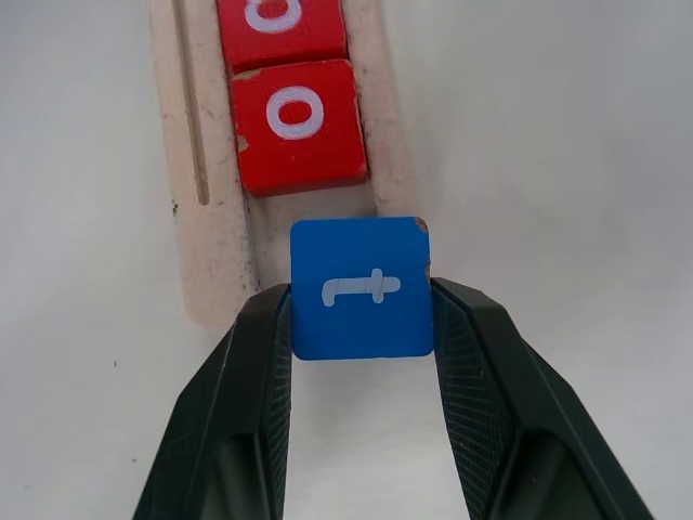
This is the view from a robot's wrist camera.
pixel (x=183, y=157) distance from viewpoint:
0.11 metres
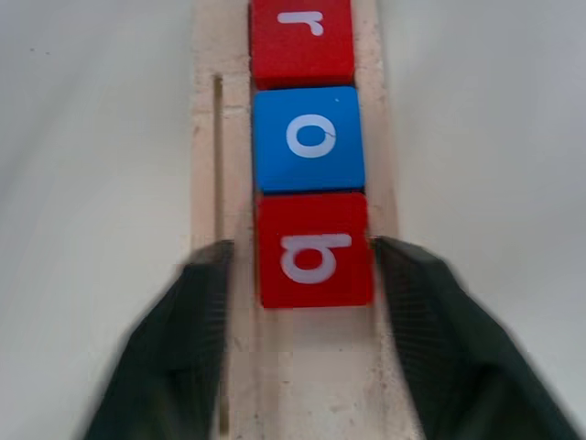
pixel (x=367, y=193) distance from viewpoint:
0.11 metres
